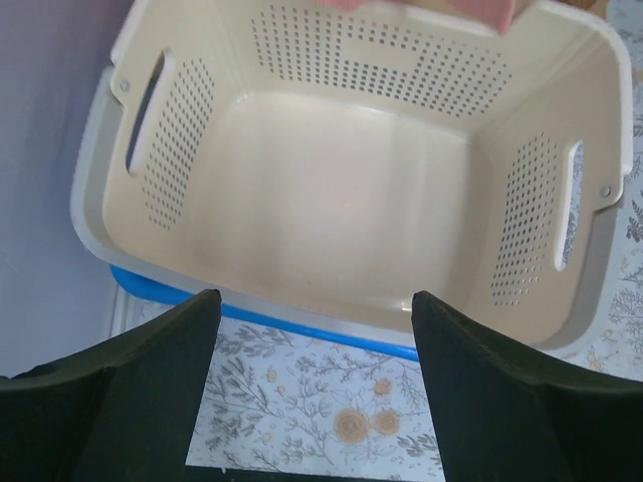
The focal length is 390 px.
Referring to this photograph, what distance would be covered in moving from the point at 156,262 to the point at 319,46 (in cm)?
26.2

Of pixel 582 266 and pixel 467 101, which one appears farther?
pixel 467 101

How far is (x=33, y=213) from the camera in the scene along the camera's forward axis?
1.161 ft

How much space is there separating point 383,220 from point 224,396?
27.6cm

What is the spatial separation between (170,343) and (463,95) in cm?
40.3

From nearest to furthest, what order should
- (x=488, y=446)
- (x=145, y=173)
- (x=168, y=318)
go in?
(x=488, y=446)
(x=168, y=318)
(x=145, y=173)

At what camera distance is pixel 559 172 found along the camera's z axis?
1.109 ft

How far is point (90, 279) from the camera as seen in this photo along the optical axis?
0.448 m

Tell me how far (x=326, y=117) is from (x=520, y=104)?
0.215 metres

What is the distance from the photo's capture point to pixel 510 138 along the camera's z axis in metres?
0.425

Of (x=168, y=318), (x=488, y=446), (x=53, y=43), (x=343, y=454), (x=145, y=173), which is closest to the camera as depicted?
(x=488, y=446)

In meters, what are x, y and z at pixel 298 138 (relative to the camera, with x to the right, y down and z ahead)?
(-0.030, -0.132, 0.474)

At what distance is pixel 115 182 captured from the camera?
28.9 cm

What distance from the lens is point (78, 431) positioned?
0.208ft

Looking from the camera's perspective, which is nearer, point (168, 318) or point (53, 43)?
point (168, 318)

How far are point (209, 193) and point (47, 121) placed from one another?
0.166 metres

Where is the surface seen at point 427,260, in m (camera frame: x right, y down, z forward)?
(0.120, 0.016, 0.454)

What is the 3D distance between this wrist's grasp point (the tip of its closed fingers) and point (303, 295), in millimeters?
296

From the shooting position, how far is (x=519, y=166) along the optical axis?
16.07 inches

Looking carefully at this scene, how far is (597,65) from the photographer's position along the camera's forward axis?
29.7 cm

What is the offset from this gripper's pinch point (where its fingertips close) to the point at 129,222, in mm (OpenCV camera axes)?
(-152, -38, 161)

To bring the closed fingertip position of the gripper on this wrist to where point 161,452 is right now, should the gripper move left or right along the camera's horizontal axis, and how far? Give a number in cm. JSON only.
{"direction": "left", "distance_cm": 3.6}

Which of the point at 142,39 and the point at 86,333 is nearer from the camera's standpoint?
the point at 142,39

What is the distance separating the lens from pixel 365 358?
18.06 inches

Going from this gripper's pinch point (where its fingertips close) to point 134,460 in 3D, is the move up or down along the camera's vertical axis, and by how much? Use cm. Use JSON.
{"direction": "down", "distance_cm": 2.7}

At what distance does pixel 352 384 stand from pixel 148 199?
0.297 m

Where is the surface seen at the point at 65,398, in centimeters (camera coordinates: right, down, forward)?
(-4.0, 2.4, 6.0)
